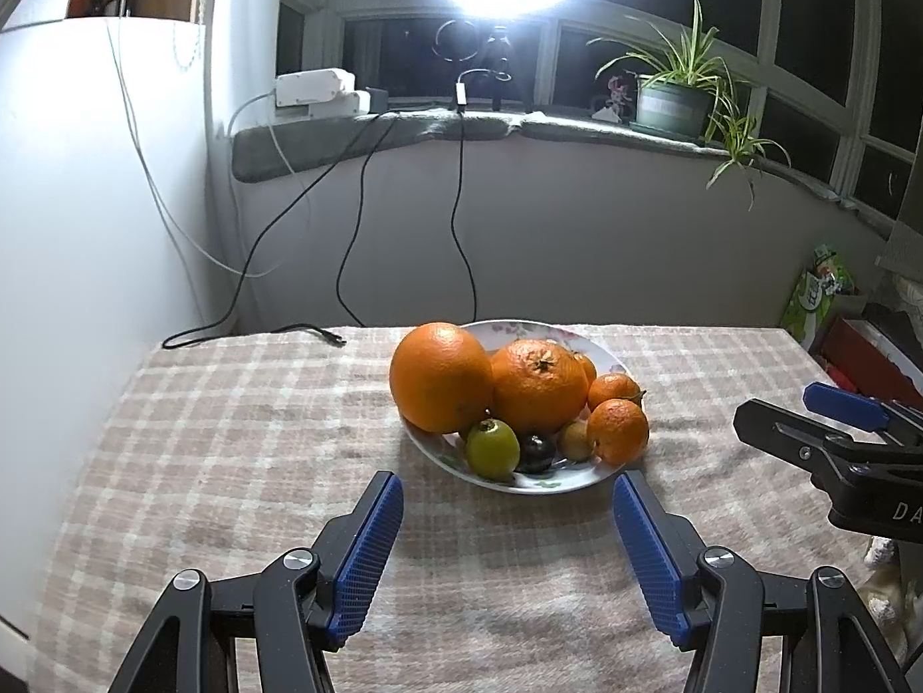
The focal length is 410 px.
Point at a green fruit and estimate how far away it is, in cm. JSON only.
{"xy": [492, 449], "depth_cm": 23.0}
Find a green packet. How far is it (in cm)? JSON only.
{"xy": [815, 288], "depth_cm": 74.6}
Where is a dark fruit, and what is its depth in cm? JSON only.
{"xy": [537, 452], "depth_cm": 25.1}
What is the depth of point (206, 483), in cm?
22.9
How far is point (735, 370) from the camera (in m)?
0.399
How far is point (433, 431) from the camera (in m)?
0.242
